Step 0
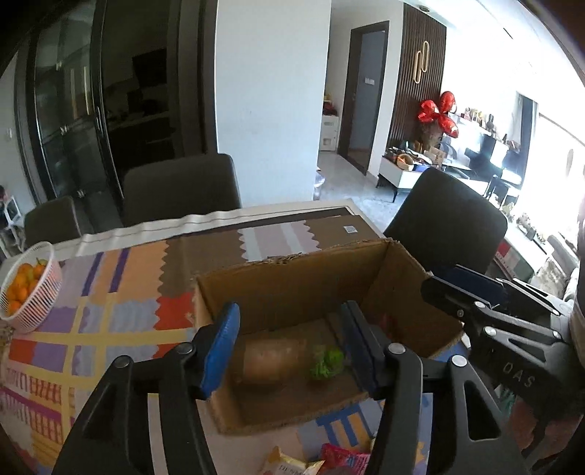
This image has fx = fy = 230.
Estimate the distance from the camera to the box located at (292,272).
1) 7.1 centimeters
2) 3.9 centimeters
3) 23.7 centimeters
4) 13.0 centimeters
3

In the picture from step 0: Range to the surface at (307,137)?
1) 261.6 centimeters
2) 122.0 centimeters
2

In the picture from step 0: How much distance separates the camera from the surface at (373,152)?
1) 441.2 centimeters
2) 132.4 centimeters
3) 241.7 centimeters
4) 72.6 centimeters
3

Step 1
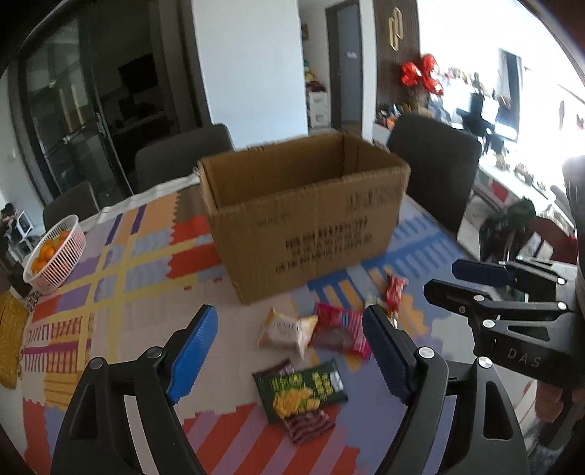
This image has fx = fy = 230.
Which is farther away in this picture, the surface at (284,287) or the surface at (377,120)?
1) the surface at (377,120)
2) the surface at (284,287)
1

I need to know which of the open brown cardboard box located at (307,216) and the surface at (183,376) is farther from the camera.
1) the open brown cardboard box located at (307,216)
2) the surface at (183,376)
1

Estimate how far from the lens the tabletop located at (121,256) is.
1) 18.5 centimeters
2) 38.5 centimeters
2

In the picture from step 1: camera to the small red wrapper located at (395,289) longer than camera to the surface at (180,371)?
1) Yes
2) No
1

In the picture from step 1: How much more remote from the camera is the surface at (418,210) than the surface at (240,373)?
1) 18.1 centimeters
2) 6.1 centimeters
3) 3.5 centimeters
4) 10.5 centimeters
1

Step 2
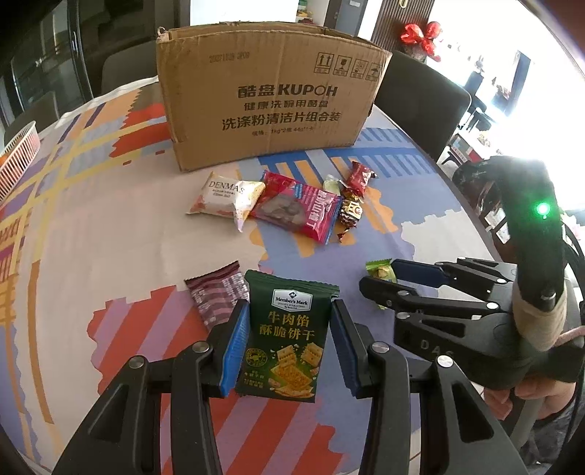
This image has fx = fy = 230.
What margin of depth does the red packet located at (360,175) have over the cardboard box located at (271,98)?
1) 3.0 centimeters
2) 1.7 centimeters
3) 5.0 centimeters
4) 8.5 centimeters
3

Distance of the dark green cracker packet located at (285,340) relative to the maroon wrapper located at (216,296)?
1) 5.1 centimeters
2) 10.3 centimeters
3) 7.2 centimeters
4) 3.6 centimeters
3

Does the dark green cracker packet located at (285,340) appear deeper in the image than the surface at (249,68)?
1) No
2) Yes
1

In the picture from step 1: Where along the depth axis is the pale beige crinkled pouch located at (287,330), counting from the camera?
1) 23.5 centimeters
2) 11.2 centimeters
1

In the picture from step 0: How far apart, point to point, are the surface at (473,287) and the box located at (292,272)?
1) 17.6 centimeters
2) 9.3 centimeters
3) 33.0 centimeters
1

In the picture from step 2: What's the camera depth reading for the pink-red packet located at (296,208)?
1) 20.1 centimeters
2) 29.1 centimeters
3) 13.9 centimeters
1

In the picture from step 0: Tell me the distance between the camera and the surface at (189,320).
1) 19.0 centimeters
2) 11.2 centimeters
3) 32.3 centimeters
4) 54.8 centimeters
3

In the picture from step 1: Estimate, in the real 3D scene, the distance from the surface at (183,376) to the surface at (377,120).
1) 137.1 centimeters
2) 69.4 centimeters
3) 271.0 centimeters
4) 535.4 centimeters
3

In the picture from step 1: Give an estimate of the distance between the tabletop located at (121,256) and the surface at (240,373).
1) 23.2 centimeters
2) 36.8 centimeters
2

